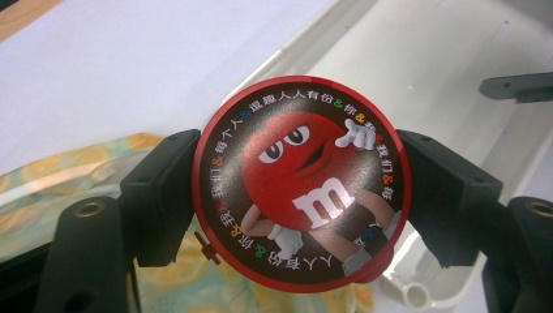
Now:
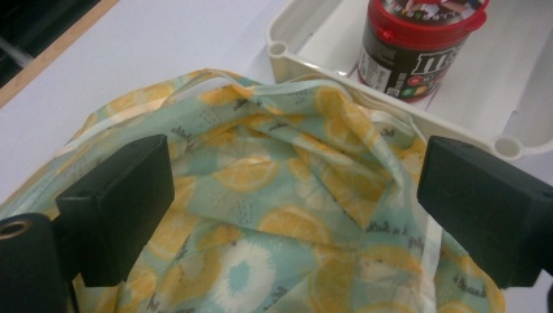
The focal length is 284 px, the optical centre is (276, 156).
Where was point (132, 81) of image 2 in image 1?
[67, 115]
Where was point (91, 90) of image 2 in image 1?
[15, 115]
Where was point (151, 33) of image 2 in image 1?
[99, 56]
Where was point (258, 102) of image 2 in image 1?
hidden
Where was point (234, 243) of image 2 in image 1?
out of view
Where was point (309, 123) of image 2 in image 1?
hidden
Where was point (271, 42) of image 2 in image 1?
hidden
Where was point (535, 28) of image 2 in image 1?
[475, 149]
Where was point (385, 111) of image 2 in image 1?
hidden
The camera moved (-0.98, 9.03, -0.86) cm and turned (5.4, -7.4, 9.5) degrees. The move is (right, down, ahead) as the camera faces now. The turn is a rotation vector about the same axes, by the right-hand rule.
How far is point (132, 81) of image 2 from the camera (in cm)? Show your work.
In image 1: (67, 115)
Lens distortion: small
With the camera's turn undone = (67, 115) rotated by (-5.4, 7.4, -9.5) degrees = (118, 173)
Disparity in y = 173 - 81 = 92 px
Pixels from centre = 173 - 156 = 17 px
Depth = (focal length · move down - pixels from centre · move ahead) / disparity = (284 · 9.03 - 17 · (-0.86)) / 92 = (2564.52 - (-14.62)) / 92 = 2579.14 / 92 = 28.0 cm
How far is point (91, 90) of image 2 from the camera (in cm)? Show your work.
In image 1: (15, 115)
Lens distortion: small
With the camera's turn undone = (15, 115) rotated by (-5.4, 7.4, -9.5) degrees = (75, 181)
Disparity in y = 181 - 90 = 91 px
Pixels from centre = 181 - 156 = 25 px
Depth = (focal length · move down - pixels from centre · move ahead) / disparity = (284 · 9.03 - 25 · (-0.86)) / 91 = (2564.52 - (-21.5)) / 91 = 2586.02 / 91 = 28.4 cm
